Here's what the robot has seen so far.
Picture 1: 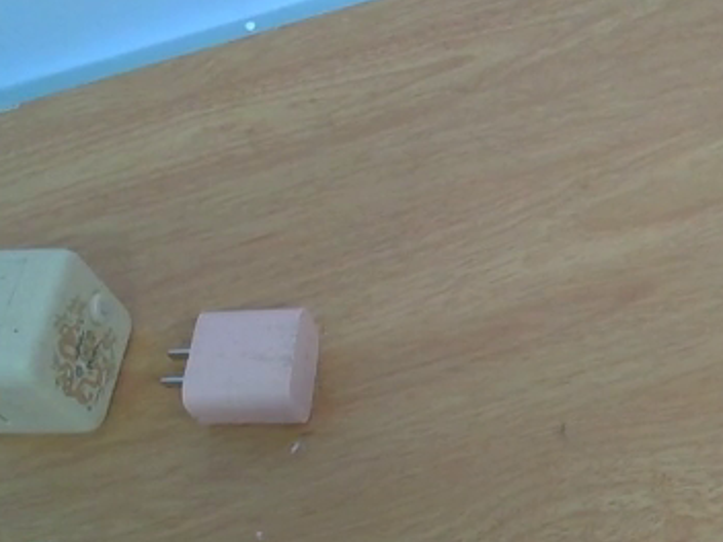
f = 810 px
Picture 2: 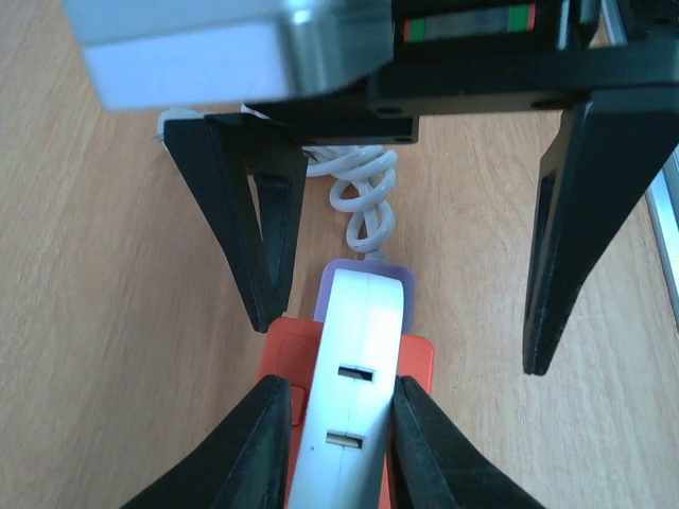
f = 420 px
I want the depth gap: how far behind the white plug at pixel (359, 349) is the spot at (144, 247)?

19.0 cm

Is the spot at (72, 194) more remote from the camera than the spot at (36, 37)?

no

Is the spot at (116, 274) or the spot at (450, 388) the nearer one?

the spot at (450, 388)

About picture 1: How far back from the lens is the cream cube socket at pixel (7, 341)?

29.2 cm

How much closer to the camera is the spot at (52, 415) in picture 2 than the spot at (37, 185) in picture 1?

18.5 cm

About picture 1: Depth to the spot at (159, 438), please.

32.3 cm

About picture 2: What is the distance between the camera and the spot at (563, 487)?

19.3 cm

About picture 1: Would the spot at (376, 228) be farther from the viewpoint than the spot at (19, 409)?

yes

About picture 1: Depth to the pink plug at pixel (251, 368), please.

29.9 cm

